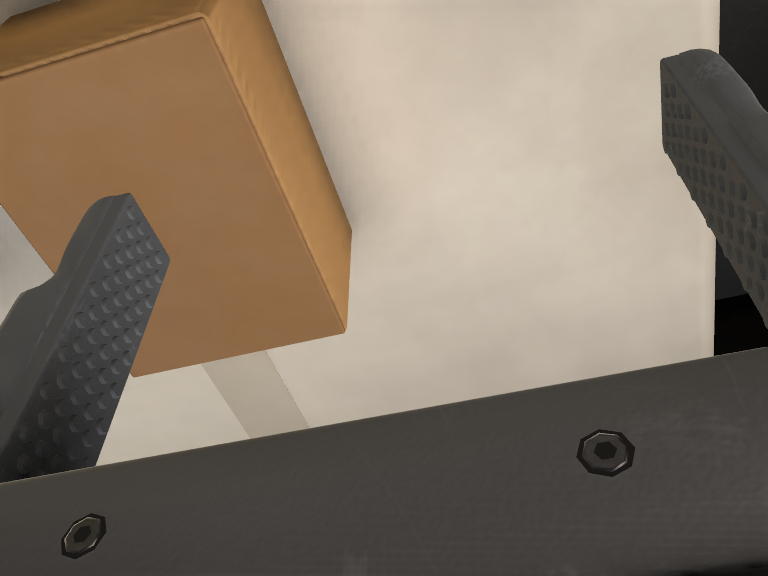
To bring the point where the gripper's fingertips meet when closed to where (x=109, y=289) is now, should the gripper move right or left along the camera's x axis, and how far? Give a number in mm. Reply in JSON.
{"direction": "left", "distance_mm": 54}

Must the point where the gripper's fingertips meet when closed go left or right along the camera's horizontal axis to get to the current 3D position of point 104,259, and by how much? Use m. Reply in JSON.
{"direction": "left", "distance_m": 0.056}

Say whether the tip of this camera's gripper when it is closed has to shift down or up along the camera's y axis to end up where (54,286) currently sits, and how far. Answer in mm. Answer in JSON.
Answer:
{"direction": "down", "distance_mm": 25}

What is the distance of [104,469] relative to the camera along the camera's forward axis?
0.077 metres

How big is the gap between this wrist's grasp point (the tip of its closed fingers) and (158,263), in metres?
0.056

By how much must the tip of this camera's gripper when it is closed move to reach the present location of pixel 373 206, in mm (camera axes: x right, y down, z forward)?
(-8, -25, 290)

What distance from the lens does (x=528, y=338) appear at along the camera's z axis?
1.698 ft

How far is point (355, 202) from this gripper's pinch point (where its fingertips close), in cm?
29.0

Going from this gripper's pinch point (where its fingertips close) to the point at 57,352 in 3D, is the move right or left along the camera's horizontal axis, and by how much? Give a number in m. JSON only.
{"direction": "left", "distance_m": 0.056}

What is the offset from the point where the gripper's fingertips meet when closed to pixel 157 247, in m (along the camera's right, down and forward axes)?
(-0.053, 0.016, 0.010)

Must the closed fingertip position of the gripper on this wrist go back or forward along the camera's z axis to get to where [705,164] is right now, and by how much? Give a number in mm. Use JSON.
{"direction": "back", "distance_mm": 32}

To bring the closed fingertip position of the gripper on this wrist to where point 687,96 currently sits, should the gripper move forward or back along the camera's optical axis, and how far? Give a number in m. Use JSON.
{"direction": "back", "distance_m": 0.029}

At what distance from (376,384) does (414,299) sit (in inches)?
3.58

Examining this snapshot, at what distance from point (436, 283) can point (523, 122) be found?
0.416 ft

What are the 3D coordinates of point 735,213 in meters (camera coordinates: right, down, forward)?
(0.053, -0.011, 0.109)

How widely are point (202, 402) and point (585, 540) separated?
0.535m

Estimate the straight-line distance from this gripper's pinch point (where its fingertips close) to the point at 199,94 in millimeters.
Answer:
170

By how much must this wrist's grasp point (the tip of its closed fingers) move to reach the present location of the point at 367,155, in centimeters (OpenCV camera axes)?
(-1.1, -5.2, 26.6)

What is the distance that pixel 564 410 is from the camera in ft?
0.217

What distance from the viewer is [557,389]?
0.224 ft
